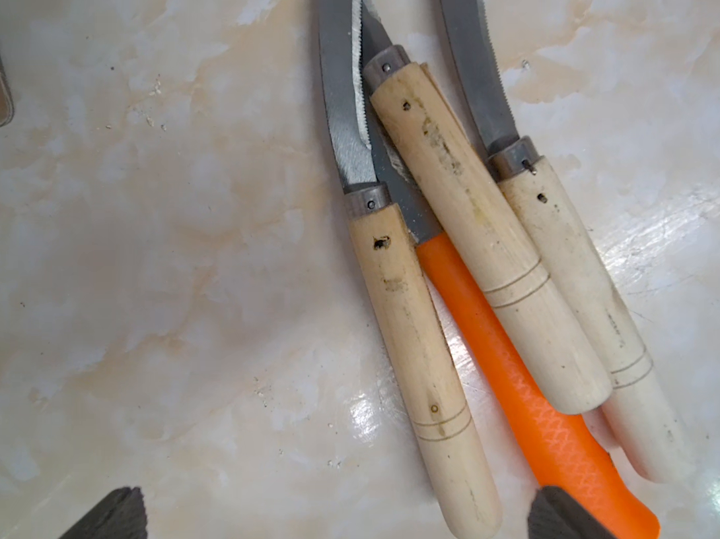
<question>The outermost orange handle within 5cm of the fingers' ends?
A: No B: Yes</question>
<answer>A</answer>
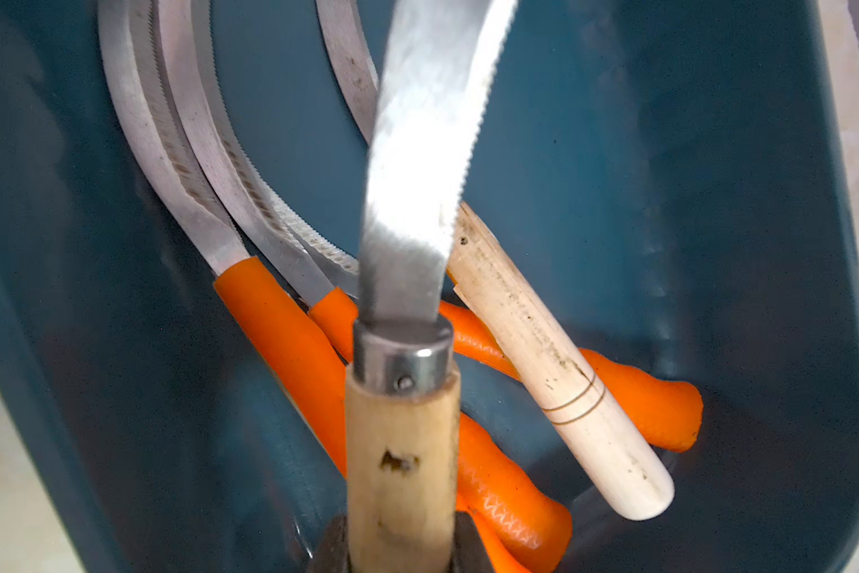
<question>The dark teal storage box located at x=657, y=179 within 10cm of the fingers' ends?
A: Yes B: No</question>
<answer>B</answer>
